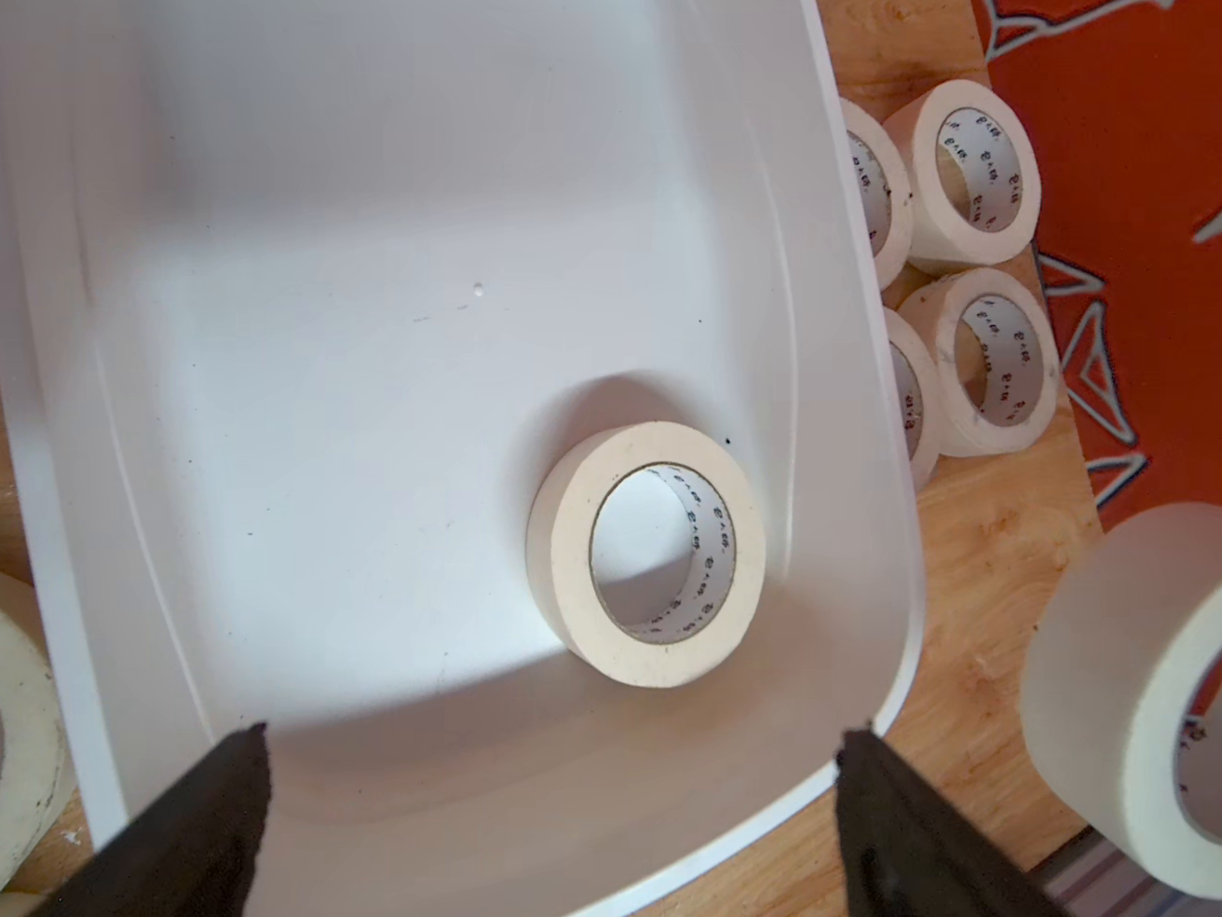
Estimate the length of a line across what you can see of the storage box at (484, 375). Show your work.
Real size: about 33.5 cm
Endpoints: (14, 455), (881, 309)
Size in the image = sqrt((881 - 14)^2 + (455 - 309)^2) = 879 px
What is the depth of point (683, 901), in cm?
32.7
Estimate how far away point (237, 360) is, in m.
0.277
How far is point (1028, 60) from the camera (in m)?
0.521
